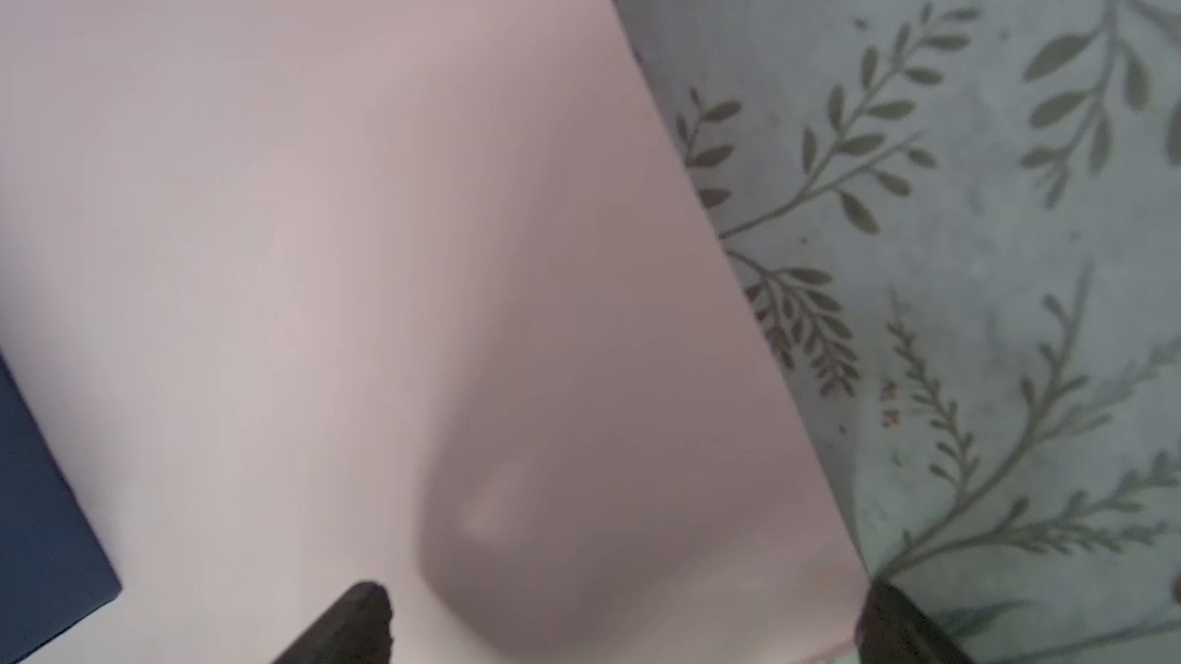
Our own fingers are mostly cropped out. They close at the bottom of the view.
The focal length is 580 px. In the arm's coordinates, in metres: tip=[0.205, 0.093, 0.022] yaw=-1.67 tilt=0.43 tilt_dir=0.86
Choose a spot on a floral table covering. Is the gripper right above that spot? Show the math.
Floral table covering: pixel (1143, 190)
Going straight down, the gripper lands at: (658, 557)
Offset right in the image: about 0.064 m
Offset up in the image: about 0.067 m
Image right, in the arm's axes = (cos(yaw), sin(yaw)) = (cos(-1.67), sin(-1.67)) = (-0.099, -0.995)
Image up, in the arm's axes = (-sin(yaw), cos(yaw)) = (0.995, -0.099)
Move = offset right * image right + offset up * image up = 0.064 * (-0.099, -0.995) + 0.067 * (0.995, -0.099) = (0.060, -0.070) m
New position = tip + move = (0.205, 0.093) + (0.060, -0.070) = (0.265, 0.023) m
Distance to move = sqrt(0.060^2 + (-0.070)^2) = 0.092 m
Lined up (within 0.02 m)? 0.092 >= 0.02, so no
